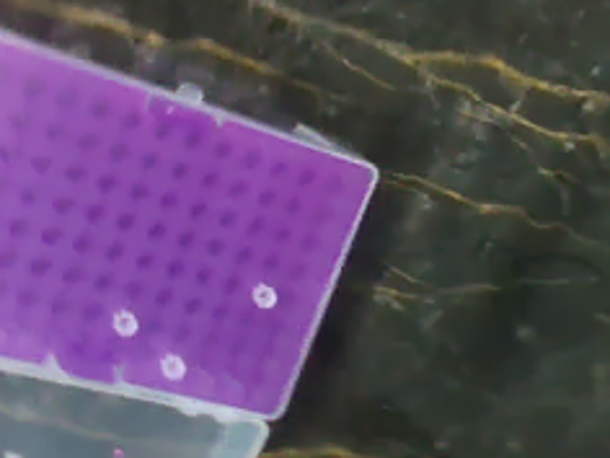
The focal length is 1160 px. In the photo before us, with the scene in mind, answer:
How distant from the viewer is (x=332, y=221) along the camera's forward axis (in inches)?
12.96

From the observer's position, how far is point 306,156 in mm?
319

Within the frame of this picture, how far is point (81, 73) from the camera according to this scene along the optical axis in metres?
0.291

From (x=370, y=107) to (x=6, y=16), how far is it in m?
0.116

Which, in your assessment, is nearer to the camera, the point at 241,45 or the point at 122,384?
the point at 122,384

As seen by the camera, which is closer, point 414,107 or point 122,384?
point 122,384

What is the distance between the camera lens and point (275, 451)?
1.312 ft

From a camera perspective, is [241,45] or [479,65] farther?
[479,65]

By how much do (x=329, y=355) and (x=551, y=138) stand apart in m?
0.106

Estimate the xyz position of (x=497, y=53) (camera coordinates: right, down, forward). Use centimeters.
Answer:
(6.4, -5.8, 38.1)

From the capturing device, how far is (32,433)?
36.4 centimetres

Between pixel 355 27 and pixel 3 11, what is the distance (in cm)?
10.6

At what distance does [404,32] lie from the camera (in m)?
0.367

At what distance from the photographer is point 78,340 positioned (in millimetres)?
314

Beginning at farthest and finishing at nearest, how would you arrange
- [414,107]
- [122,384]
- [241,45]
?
[414,107] → [241,45] → [122,384]

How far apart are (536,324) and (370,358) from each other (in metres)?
0.065

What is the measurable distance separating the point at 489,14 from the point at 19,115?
16.2 cm

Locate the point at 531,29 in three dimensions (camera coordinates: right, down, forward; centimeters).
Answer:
(7.5, -6.6, 38.3)

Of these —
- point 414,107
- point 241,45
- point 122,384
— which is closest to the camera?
point 122,384

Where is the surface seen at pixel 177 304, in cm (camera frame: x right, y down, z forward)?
(-3.5, 2.0, 32.1)

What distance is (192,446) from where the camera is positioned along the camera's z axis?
1.246ft

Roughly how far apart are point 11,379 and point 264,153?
0.109 metres

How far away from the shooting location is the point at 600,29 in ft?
1.287
